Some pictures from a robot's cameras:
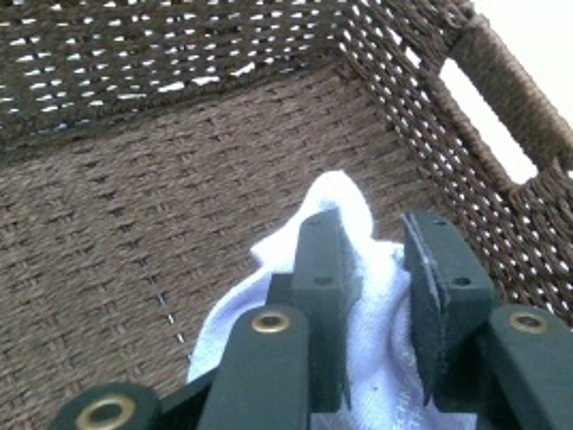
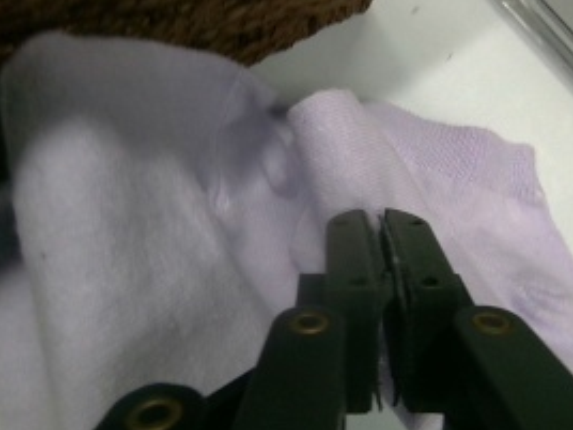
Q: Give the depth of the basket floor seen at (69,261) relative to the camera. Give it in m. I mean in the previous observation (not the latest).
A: From the lens, the basket floor seen at (69,261) is about 0.262 m away.
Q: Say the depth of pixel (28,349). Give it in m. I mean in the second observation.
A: Looking through the camera, pixel (28,349) is about 0.085 m away.
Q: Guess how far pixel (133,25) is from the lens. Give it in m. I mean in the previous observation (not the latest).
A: Judging by eye, pixel (133,25) is 0.250 m from the camera.
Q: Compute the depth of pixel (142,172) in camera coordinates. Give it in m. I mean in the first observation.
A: The depth of pixel (142,172) is 0.289 m.
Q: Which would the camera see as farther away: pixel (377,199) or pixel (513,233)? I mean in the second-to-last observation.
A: Ranking pixel (377,199) and pixel (513,233) by depth, the farther comes out as pixel (377,199).
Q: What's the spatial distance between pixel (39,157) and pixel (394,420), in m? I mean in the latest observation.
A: The distance of pixel (39,157) from pixel (394,420) is about 0.098 m.
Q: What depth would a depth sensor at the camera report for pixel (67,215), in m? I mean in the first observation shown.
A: Looking through the camera, pixel (67,215) is about 0.273 m away.
